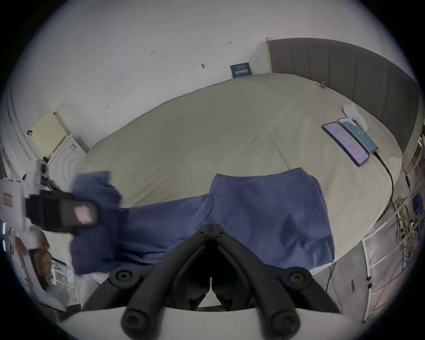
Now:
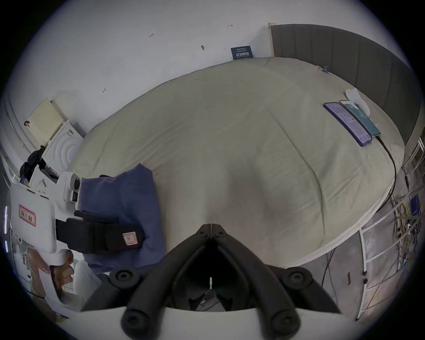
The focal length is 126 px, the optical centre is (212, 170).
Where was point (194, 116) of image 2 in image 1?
[198, 144]
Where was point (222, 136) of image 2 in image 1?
[226, 167]
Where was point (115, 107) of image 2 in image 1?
[118, 124]
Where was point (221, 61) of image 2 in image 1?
[221, 80]
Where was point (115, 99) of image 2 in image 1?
[118, 116]
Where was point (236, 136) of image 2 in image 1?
[239, 167]
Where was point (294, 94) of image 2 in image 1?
[294, 117]
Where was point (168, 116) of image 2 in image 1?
[172, 142]
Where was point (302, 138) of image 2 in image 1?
[301, 166]
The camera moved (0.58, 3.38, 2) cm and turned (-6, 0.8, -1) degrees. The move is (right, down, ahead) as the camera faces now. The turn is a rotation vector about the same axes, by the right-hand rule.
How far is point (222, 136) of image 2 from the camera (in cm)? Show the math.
In image 1: (226, 167)
Lens distortion: small
Corrected for the turn = (226, 167) rotated by (6, -0.8, 1) degrees = (224, 154)
Parallax in y = 154 - 136 = 18 px
Pixels from centre = 154 - 170 = -16 px
Depth = (focal length * move down - pixels from centre * move ahead) / parallax = (126 * 3.38 - (-16) * 2) / 18 = (425.88 - (-32)) / 18 = 457.88 / 18 = 25.4 cm
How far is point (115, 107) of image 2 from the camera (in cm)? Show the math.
In image 1: (118, 124)
Lens distortion: too large to triangulate
Depth by eye ~ 90.2 cm
